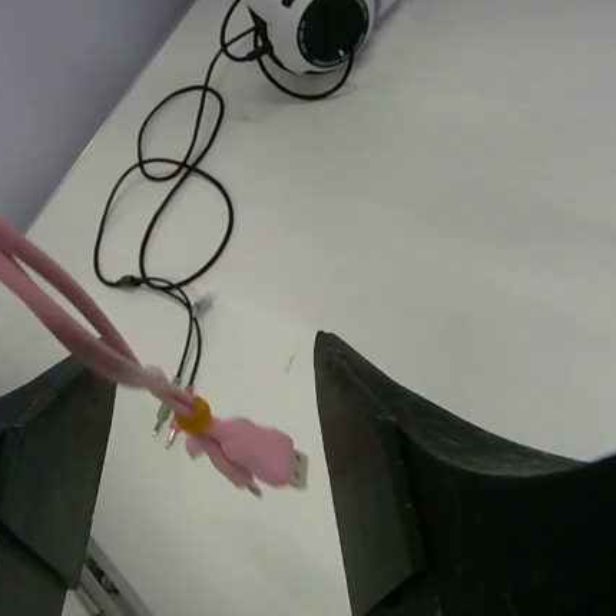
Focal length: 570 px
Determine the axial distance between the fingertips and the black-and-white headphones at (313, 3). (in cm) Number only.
38.0
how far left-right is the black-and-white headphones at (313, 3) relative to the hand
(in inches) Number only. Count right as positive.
2.8
